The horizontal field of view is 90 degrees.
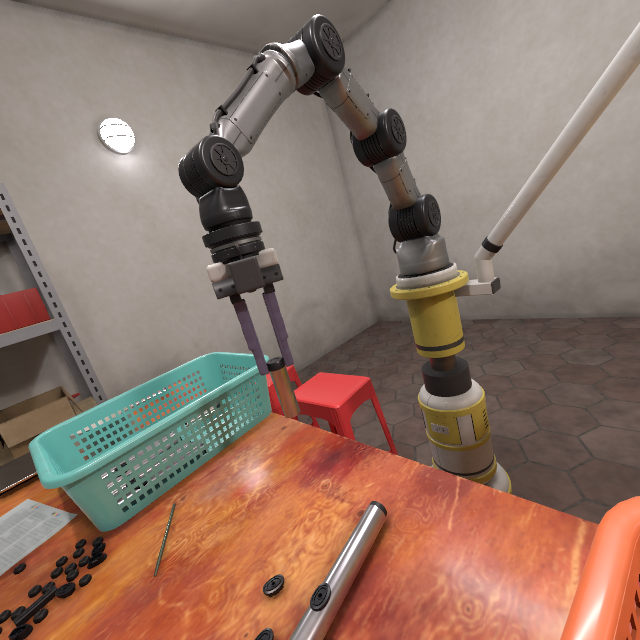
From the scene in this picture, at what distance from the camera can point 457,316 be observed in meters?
0.729

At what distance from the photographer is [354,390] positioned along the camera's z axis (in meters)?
1.142

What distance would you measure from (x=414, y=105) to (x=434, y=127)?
25.4 centimetres

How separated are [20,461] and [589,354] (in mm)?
2511

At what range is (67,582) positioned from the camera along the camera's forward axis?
1.298 feet

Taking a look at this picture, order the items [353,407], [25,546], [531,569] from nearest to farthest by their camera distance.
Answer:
[531,569], [25,546], [353,407]

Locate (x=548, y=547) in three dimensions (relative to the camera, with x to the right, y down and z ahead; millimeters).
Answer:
(204, 203, 285)

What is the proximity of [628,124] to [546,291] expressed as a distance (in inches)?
42.38

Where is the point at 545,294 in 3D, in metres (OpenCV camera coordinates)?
(1.709, -0.193, 2.421)

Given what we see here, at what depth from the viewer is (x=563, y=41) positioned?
1895 millimetres

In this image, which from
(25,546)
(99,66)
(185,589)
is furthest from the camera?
(99,66)

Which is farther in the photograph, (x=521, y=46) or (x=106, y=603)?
(x=521, y=46)

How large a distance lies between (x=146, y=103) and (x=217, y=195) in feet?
7.649

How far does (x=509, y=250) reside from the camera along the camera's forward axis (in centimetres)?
248.2

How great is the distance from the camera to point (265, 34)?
7.890 feet

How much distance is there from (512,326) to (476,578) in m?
2.618

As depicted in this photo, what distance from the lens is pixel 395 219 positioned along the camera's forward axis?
700 mm

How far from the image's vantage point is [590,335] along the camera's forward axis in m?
2.043

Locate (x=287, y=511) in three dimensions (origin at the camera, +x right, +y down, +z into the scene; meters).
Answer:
(-0.041, 0.244, 0.408)

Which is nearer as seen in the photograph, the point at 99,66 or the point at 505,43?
the point at 99,66

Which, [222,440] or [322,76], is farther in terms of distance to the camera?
[222,440]

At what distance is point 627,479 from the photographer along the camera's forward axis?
1075mm

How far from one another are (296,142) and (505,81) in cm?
162.9
